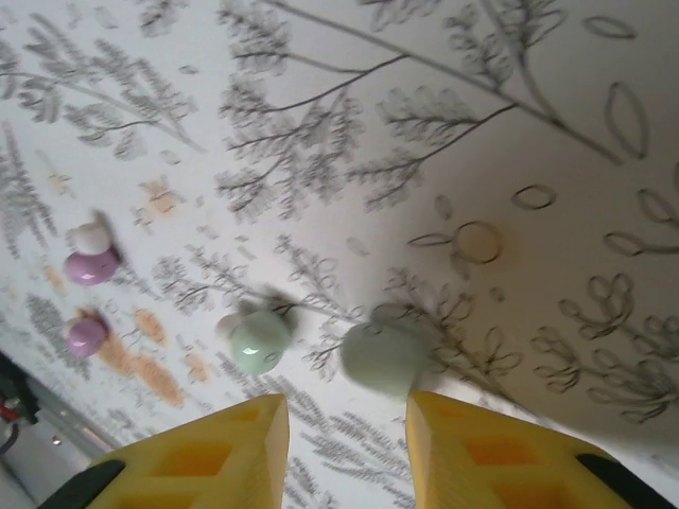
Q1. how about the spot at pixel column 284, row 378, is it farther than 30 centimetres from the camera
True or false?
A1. False.

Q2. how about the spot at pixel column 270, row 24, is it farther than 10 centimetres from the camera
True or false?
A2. False.

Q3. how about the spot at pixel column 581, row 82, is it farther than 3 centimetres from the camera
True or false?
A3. True.

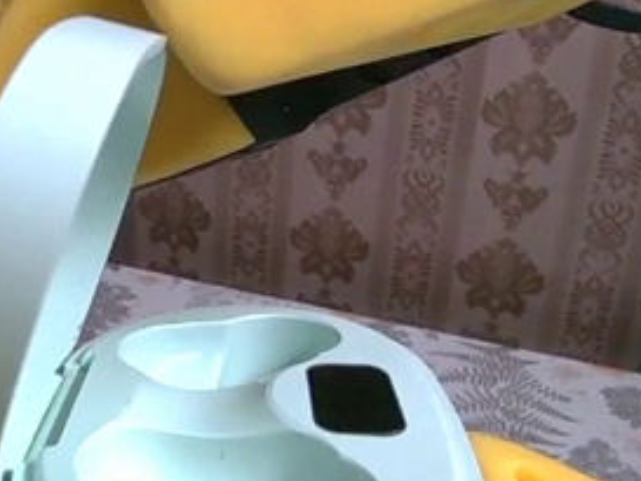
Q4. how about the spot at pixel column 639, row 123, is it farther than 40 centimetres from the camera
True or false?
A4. True.

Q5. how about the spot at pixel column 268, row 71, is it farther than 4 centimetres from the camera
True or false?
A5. True.

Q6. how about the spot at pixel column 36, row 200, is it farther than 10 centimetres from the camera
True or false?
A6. False.

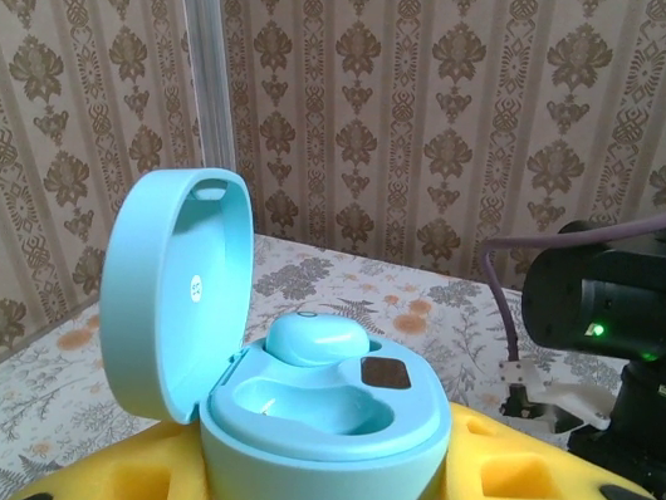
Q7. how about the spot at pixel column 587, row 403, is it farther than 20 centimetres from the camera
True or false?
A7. True.

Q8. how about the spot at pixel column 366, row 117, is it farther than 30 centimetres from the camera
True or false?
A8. True.

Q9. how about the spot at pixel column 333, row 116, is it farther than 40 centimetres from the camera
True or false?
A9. True.

